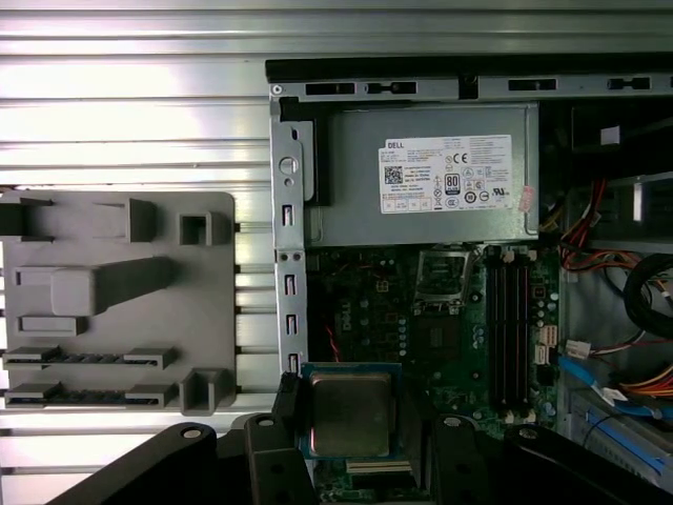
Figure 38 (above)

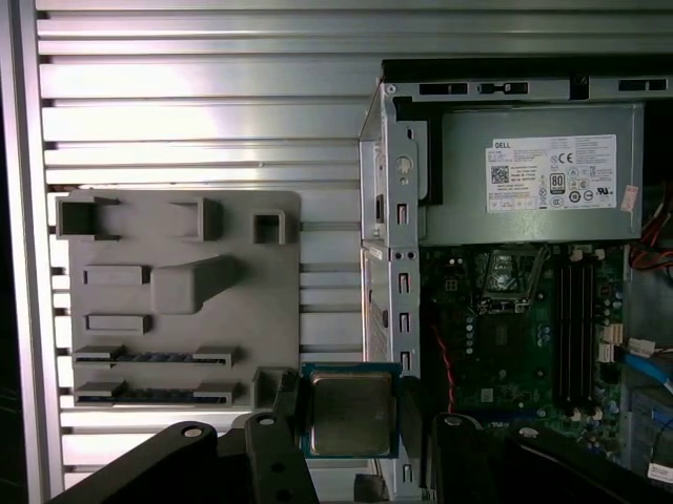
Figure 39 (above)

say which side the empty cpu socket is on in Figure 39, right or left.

right

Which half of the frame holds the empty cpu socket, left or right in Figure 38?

right

